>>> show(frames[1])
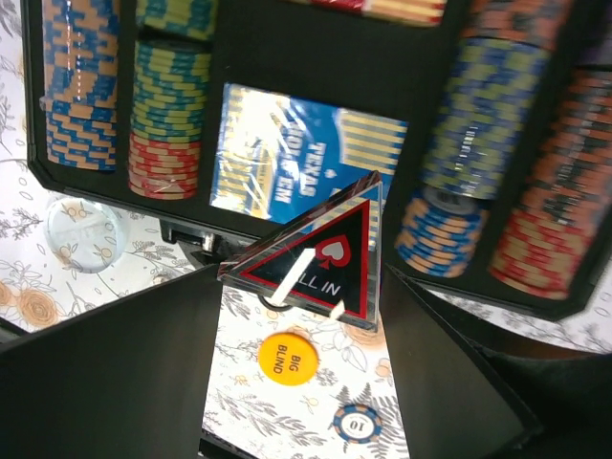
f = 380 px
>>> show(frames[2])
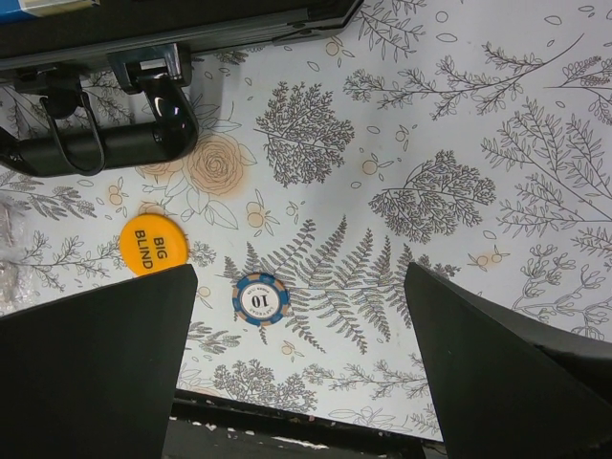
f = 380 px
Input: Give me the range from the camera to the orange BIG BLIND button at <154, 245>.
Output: 25.7 centimetres.
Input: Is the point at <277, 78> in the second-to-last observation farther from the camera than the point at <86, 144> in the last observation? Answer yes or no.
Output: No.
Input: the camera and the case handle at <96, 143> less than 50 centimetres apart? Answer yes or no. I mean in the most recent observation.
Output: Yes.
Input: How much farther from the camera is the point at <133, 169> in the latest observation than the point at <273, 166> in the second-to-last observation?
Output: 5.6 centimetres.
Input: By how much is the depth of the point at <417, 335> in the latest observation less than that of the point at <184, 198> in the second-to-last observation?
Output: 7.2 centimetres.
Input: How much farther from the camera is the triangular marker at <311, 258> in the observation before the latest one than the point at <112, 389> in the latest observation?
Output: 4.3 centimetres.
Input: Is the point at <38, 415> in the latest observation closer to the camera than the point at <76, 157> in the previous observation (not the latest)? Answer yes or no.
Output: Yes.
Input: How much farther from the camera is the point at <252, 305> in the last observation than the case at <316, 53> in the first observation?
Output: 8.4 centimetres.
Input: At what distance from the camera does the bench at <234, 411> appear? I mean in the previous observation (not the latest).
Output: 33.1 centimetres.
